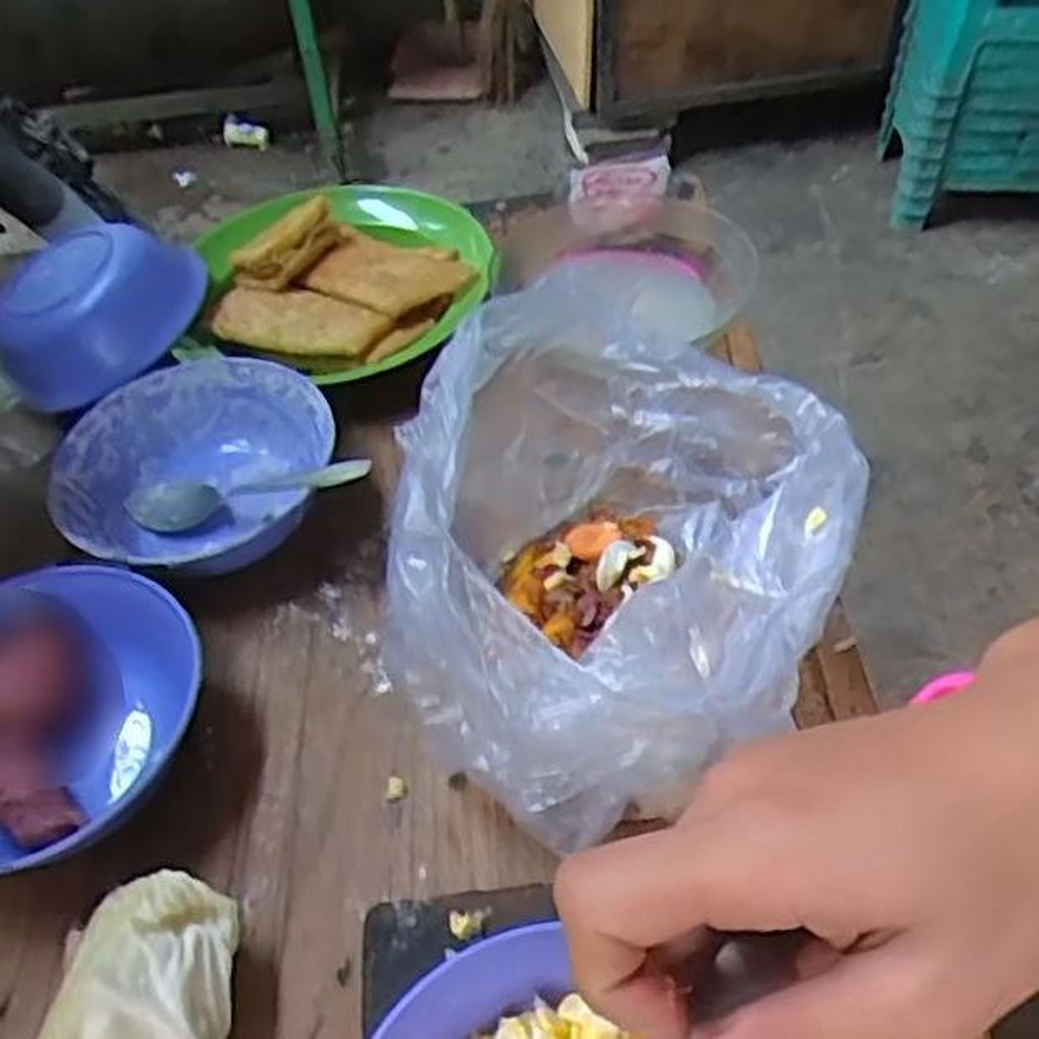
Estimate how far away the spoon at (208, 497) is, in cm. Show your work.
Opposite edges: (128, 505), (367, 476)
Actual size across the view ~ 12.7 cm
Apparent size = sqrt((367 - 128)**2 + (505 - 476)**2) = 241 px
Focal length ~ 980 px
Distance = focal length * actual size / apparent size = 980 * 12.7 / 241 = 51.6 cm
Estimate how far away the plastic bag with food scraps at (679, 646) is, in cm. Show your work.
Opposite edges: (577, 265), (573, 852)
Actual size across the view ~ 25.5 cm
Apparent size = sqrt((577 - 573)**2 + (852 - 265)**2) = 587 px
Distance = focal length * actual size / apparent size = 980 * 25.5 / 587 = 42.6 cm
